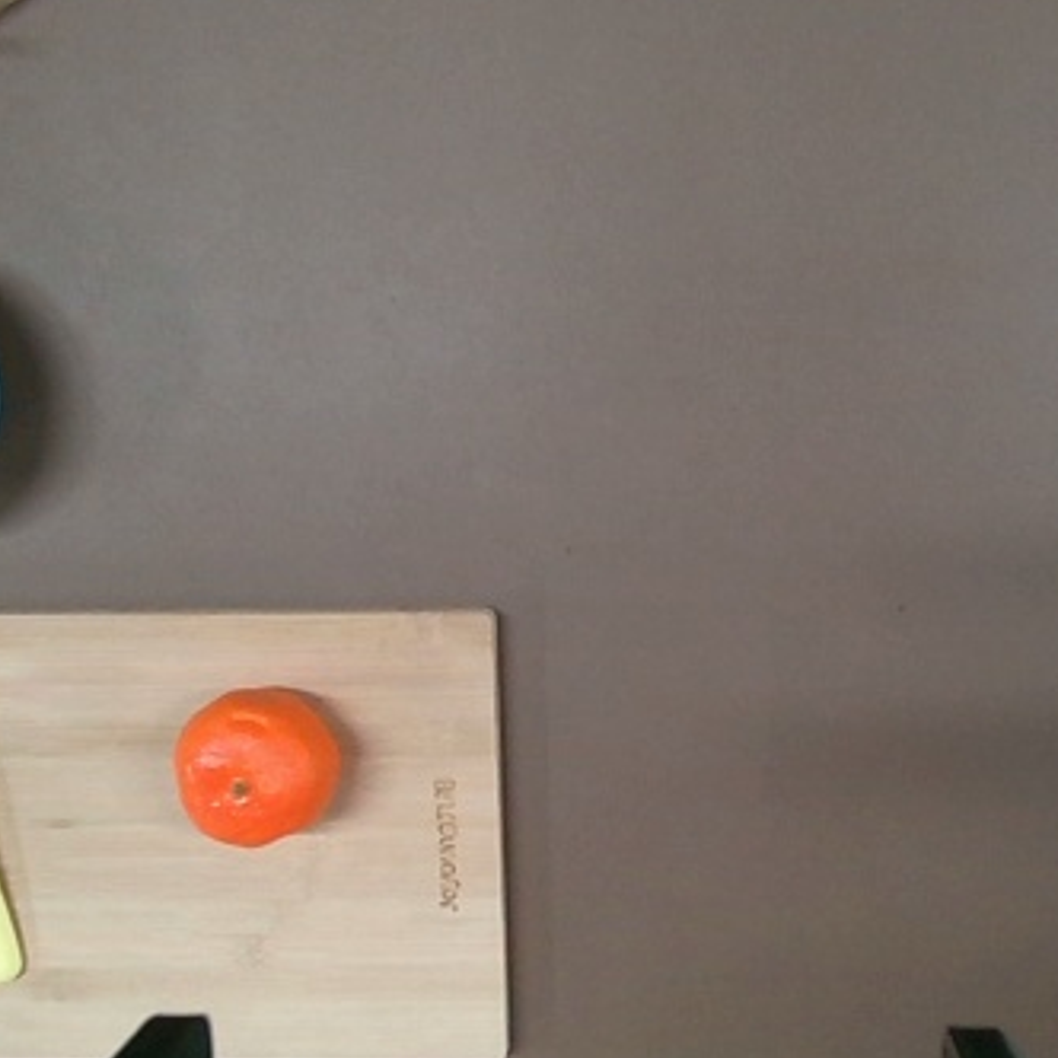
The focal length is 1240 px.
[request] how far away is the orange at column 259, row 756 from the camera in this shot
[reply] 56.2 centimeters
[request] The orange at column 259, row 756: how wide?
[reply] 7.2 centimeters
